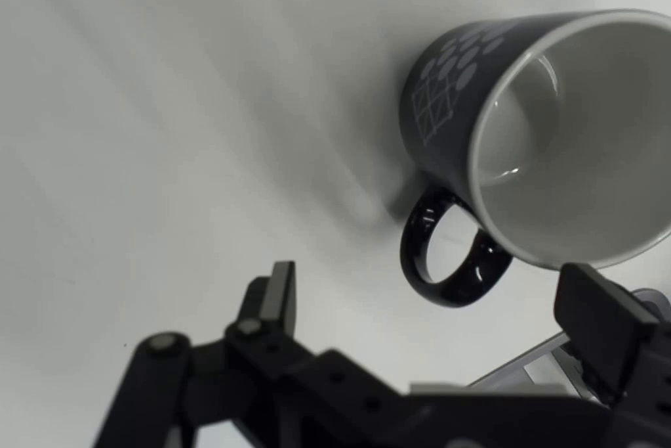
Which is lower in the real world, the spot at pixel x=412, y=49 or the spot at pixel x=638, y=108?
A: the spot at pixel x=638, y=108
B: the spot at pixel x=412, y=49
B
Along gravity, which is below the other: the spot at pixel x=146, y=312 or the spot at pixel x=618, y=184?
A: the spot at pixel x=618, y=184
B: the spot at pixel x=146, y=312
B
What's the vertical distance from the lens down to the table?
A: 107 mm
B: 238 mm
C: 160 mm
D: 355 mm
B
